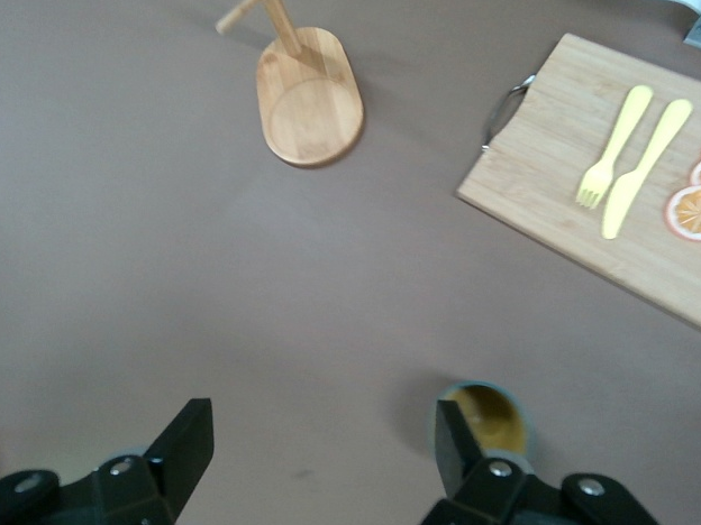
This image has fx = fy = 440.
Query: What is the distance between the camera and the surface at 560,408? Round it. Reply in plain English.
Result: Roughly 0.44 metres.
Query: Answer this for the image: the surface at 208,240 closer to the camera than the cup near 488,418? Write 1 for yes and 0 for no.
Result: 0
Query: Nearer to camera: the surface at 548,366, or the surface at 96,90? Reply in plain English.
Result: Should be the surface at 548,366.
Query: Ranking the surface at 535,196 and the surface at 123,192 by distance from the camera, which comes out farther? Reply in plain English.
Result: Looks like the surface at 123,192.
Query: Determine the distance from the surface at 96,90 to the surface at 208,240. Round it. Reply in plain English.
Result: About 0.35 metres apart.
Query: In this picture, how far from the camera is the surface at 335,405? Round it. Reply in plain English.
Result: Depth: 0.49 metres.
